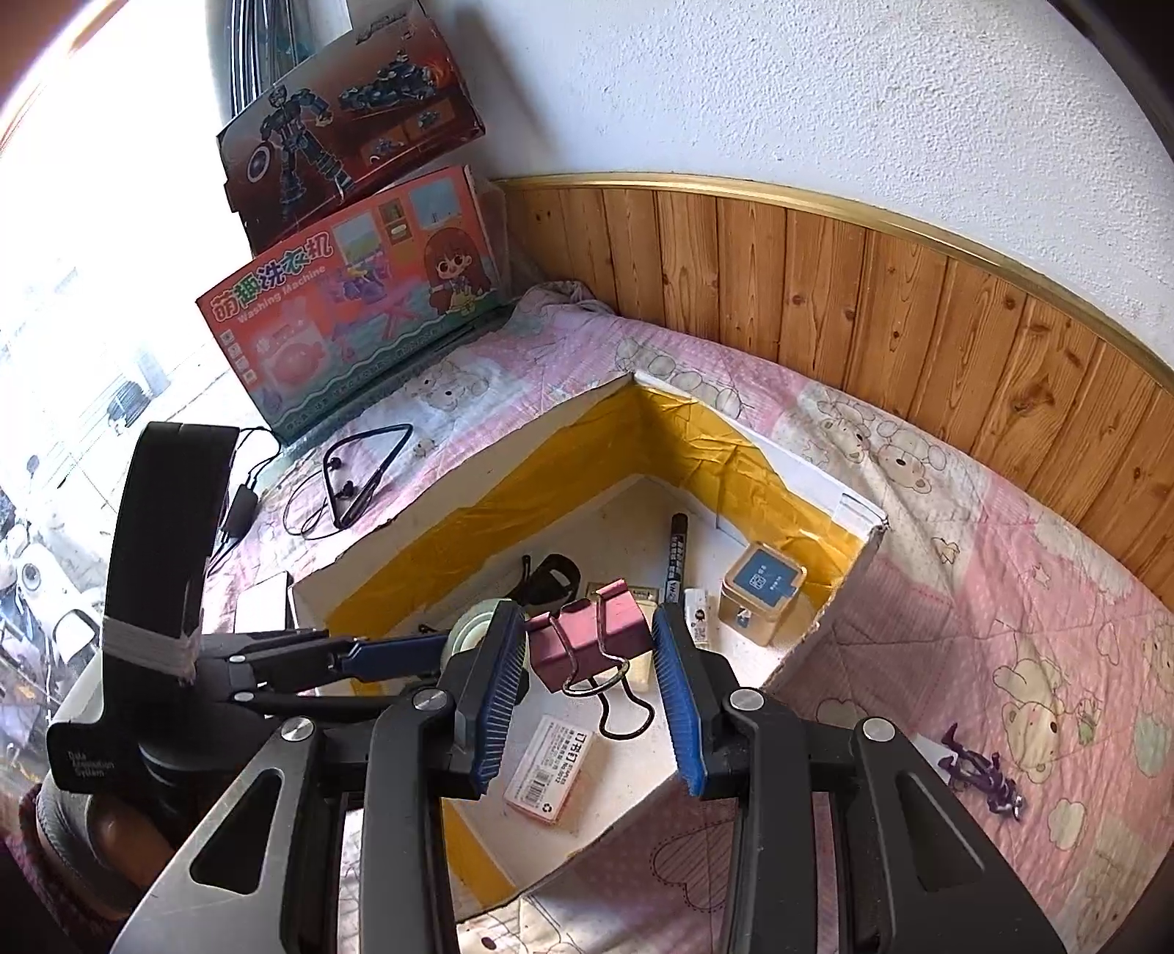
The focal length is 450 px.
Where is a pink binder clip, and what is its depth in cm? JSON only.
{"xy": [588, 637], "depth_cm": 11.3}
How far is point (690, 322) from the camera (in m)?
0.585
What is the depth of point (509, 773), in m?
0.262
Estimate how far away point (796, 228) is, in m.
0.386
